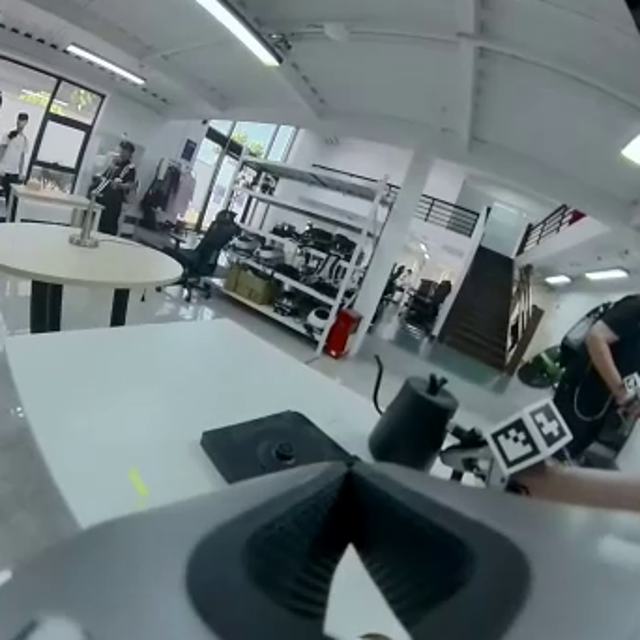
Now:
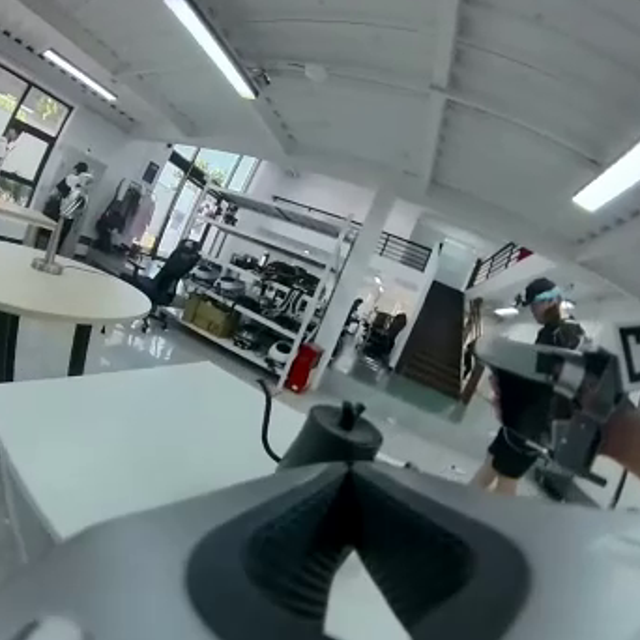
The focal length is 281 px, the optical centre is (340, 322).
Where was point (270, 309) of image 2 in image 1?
[308, 276]
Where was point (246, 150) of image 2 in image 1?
[281, 119]
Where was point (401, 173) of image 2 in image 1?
[438, 130]
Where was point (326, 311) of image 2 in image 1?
[364, 277]
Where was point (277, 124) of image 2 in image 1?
[307, 89]
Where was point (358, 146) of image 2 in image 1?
[392, 106]
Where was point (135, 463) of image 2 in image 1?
[130, 398]
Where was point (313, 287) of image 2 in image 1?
[350, 252]
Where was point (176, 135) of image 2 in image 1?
[209, 111]
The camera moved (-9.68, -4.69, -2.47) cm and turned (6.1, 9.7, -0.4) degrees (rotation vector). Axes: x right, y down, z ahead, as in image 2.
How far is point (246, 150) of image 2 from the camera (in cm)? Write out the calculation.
Match in image 1: (281, 119)
Lens distortion: too large to triangulate
Estimated depth: about 355.4 cm
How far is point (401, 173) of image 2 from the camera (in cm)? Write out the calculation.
Match in image 1: (438, 130)
Lens distortion: too large to triangulate
Estimated depth: about 313.6 cm
